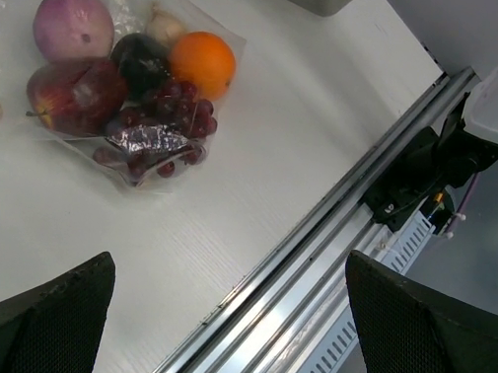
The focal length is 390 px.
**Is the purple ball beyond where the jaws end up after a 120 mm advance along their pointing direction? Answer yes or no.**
yes

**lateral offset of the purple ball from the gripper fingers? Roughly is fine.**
150 mm to the left

